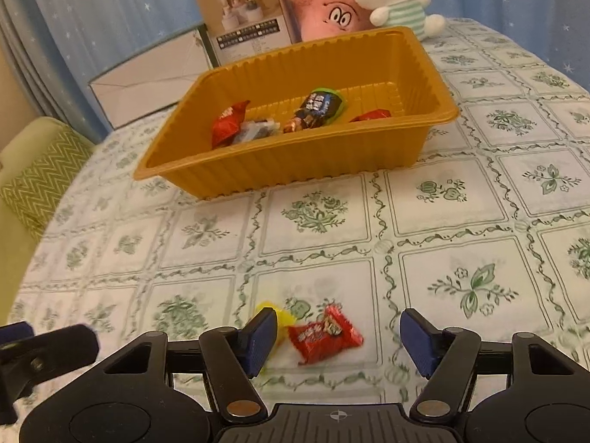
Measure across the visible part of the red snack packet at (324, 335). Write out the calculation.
Physical size ~ 3.4 cm
Edges: (296, 349), (351, 322)
Size in pixels = sqrt((351 - 296)**2 + (349 - 322)**2) = 61 px
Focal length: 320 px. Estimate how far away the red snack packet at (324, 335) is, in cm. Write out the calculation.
Distance from the camera = focal length * physical size / size in pixels = 320 * 3.4 / 61 = 17.8 cm
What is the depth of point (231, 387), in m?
0.064
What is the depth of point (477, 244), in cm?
19.8
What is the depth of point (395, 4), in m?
0.391
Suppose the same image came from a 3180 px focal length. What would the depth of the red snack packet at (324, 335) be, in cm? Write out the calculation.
Distance from the camera = focal length * physical size / size in pixels = 3180 * 3.4 / 61 = 177.2 cm
